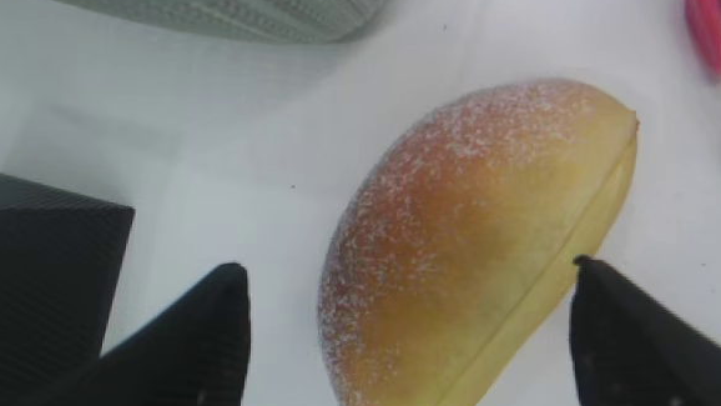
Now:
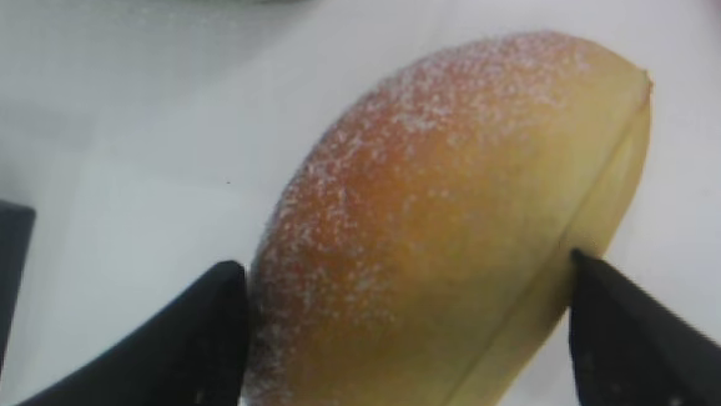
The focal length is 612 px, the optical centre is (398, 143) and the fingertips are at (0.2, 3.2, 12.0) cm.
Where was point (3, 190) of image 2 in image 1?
[108, 193]
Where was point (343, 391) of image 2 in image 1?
[403, 344]
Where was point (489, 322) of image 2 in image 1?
[512, 297]
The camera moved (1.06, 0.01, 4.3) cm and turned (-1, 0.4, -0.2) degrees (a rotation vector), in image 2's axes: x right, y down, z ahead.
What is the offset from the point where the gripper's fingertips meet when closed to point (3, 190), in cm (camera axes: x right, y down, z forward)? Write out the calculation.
In image 1: (108, 193)
Lens distortion: small
Corrected for the turn = (108, 193) rotated by (1, -0.4, 0.2) degrees = (103, 181)
Parallax in x = 103 - 3 = 100 px
Pixels from centre = 103 - 398 = -295 px
Depth = (focal length × move right - pixels from centre × move ahead) / parallax = (612 × 1.06 - (-295) × 4.3) / 100 = (648.72 - (-1268.5)) / 100 = 1917.22 / 100 = 19.2 cm
Right of the camera ≈ -12.2 cm
Down from the camera ≈ 1.4 cm
From the fingertips = (right, down, depth) - fingertips = (-12.2, 1.4, 19.2) - (0.2, 3.2, 12.0) = (-12.4, -1.8, 7.2) cm
If I closed now, would that point be between the fingertips? no
